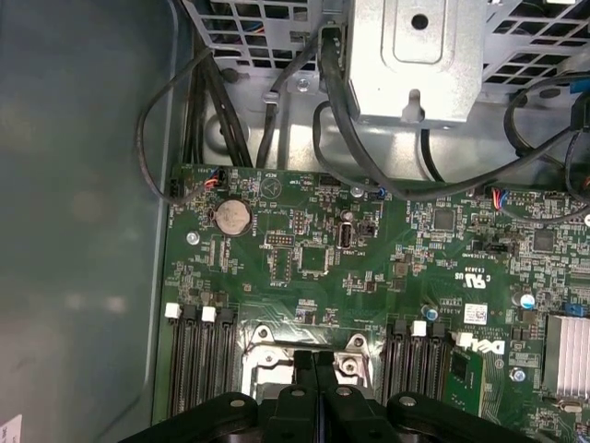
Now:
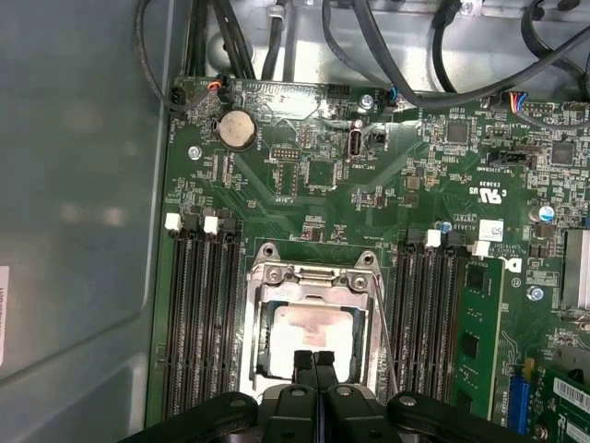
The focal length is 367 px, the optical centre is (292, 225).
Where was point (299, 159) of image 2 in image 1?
[292, 245]
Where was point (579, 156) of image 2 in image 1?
[559, 243]
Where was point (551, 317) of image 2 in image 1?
[533, 397]
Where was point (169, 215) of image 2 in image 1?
[168, 304]
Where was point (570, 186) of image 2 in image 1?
[551, 272]
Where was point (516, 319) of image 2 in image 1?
[499, 399]
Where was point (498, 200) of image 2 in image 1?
[482, 285]
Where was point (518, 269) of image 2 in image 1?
[501, 351]
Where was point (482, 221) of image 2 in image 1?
[467, 305]
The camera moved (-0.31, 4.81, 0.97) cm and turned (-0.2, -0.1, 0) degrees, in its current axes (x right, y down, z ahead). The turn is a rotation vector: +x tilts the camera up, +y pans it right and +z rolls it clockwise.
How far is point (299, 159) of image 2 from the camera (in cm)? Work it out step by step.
In image 1: (292, 245)
Lens distortion: small
Without the rotation = (292, 245) rotated by (0.2, 0.1, 0) degrees = (293, 244)
Disparity in y = 244 - 159 = 85 px
Pixels from centre = 244 - 225 = 19 px
Depth = (focal length * move down - pixels from centre * move ahead) / disparity = (367 * 4.81 - 19 * 0.97) / 85 = (1765.27 - 18.43) / 85 = 1746.84 / 85 = 20.6 cm
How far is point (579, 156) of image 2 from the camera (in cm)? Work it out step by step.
In image 1: (559, 243)
Lens distortion: small
Without the rotation = (559, 243) rotated by (0.2, 0.1, 0) degrees = (560, 242)
Disparity in y = 242 - 156 = 86 px
Pixels from centre = 242 - 225 = 17 px
Depth = (focal length * move down - pixels from centre * move ahead) / disparity = (367 * 4.81 - 17 * 0.97) / 86 = (1765.27 - 16.49) / 86 = 1748.78 / 86 = 20.3 cm
